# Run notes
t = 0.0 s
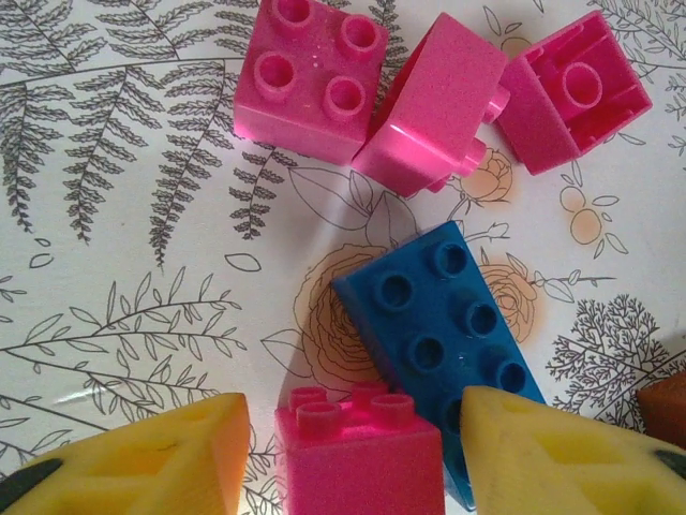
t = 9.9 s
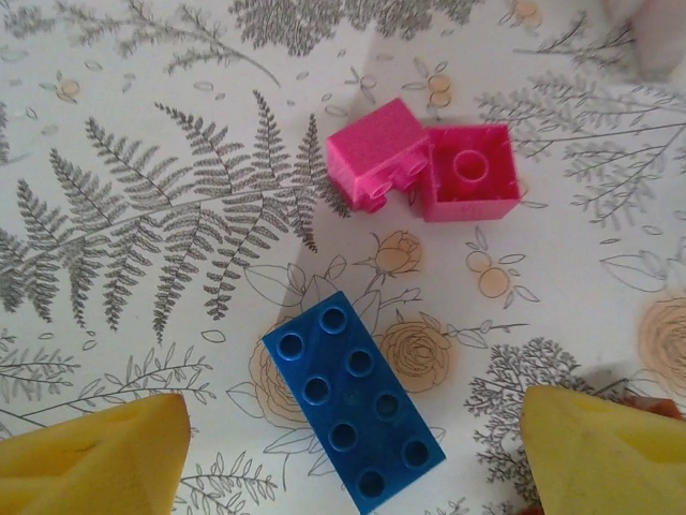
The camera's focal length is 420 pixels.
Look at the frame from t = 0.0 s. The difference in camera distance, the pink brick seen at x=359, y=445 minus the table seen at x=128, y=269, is -2 cm.
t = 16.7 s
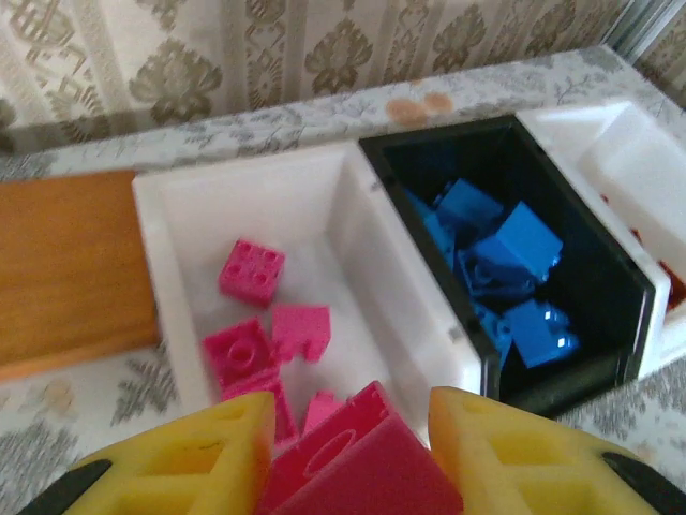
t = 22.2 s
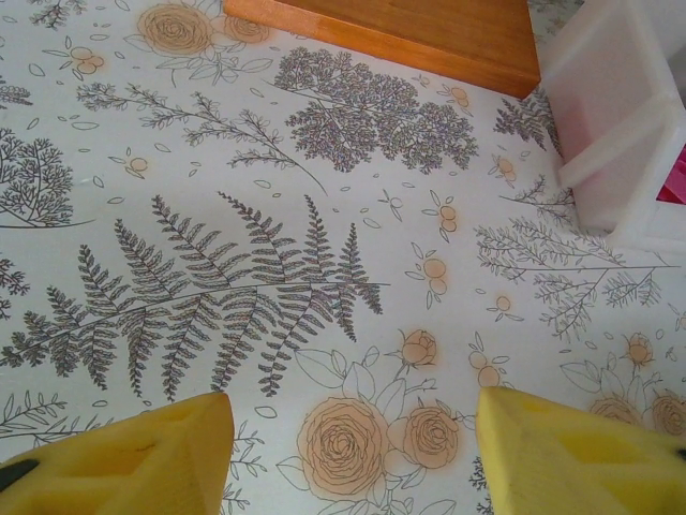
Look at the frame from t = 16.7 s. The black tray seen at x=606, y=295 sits 24 cm from the camera.
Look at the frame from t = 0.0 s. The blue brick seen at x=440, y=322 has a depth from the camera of 10 cm.
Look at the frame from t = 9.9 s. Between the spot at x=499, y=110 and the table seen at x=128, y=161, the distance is 16 cm.
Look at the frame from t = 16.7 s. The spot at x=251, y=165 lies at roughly 22 cm from the camera.
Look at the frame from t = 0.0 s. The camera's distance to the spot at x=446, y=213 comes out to 12 cm.
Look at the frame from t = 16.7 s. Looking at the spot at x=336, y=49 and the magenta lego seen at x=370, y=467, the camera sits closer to the magenta lego seen at x=370, y=467.
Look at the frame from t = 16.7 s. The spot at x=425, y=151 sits 26 cm from the camera.
